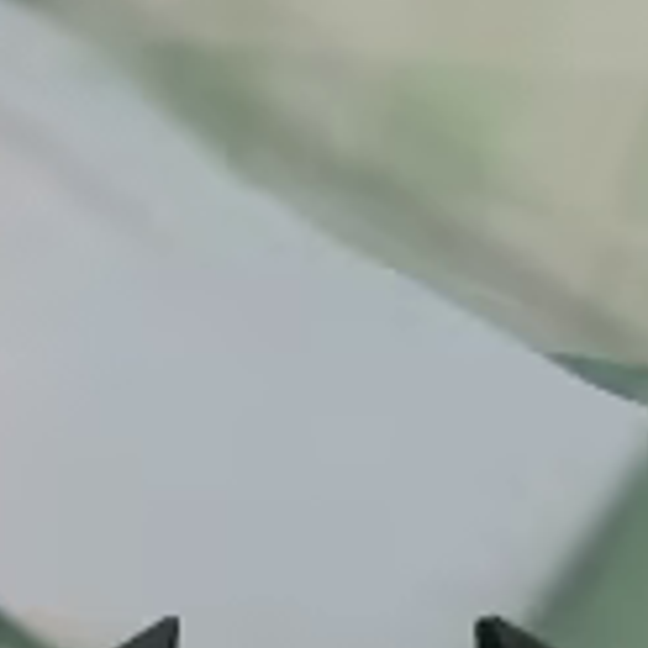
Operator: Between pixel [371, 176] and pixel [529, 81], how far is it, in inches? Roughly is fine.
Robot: From pixel [529, 81] to pixel [371, 176] it is 2 inches.
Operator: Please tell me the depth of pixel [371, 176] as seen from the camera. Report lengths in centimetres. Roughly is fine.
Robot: Pixel [371, 176] appears at a camera distance of 38 centimetres.
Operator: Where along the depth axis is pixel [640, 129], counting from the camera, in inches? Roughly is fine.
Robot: The depth of pixel [640, 129] is 13 inches.
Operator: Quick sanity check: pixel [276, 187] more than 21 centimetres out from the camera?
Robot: Yes.
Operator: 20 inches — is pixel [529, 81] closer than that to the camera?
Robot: Yes.
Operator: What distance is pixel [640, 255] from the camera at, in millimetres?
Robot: The camera is separated from pixel [640, 255] by 345 millimetres.
